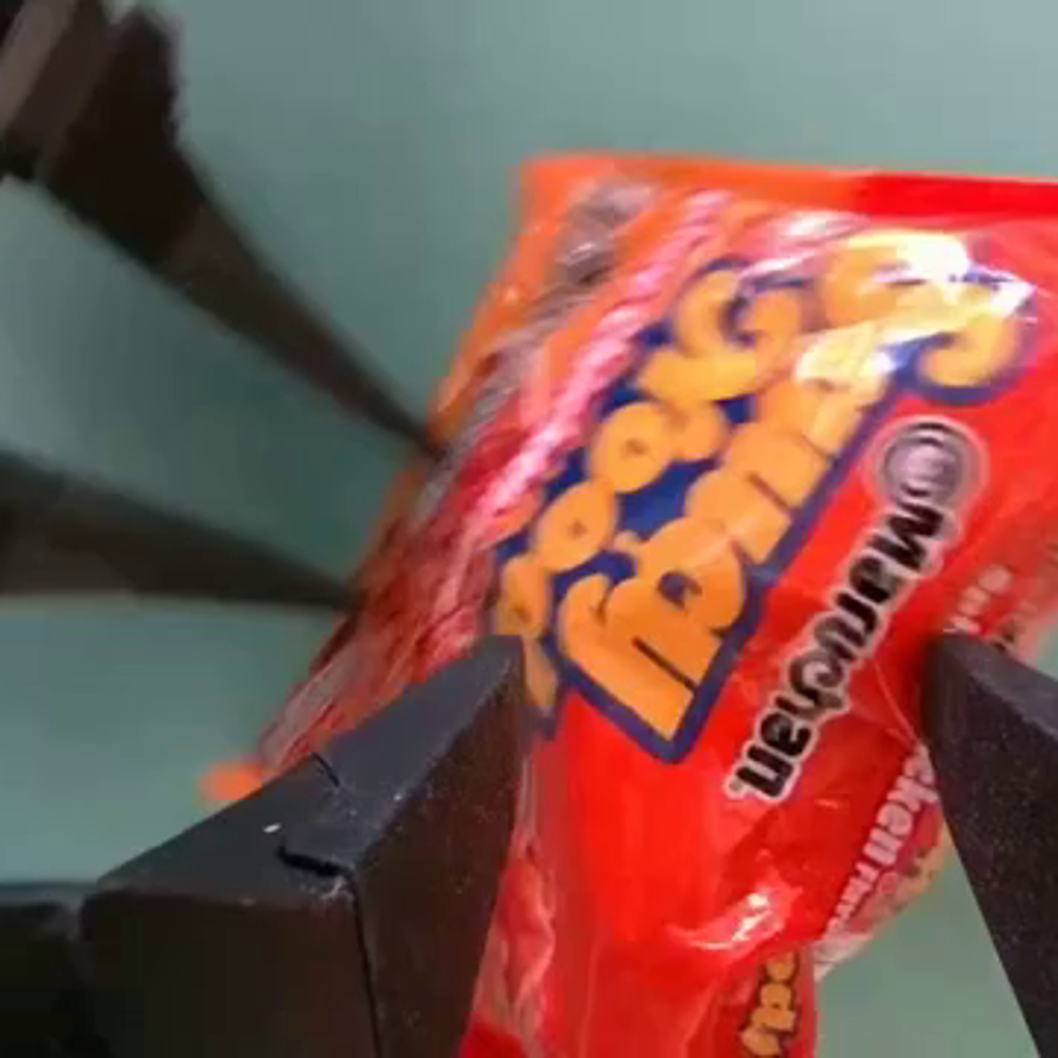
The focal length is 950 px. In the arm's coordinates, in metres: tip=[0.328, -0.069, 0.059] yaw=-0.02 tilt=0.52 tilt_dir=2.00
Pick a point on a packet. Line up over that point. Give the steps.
Packet: pixel (827, 383)
Spot straight below the gripper: (752, 692)
Error right in the image: about 0.008 m
Error up in the image: about 0.036 m
Image right, in the arm's axes = (cos(yaw), sin(yaw)) = (cos(-0.02), sin(-0.02)) = (1.000, -0.020)
Image up, in the arm's axes = (-sin(yaw), cos(yaw)) = (0.020, 1.000)
Move = error right * image right + error up * image up = 0.008 * (1.000, -0.020) + 0.036 * (0.020, 1.000) = (0.009, 0.036) m
Target = tip + move = (0.328, -0.069) + (0.009, 0.036) = (0.337, -0.033) m
Distance to move = sqrt(0.009^2 + 0.036^2) = 0.037 m
Lined up before moving (within 0.02 m)? 0.037 >= 0.02, so no
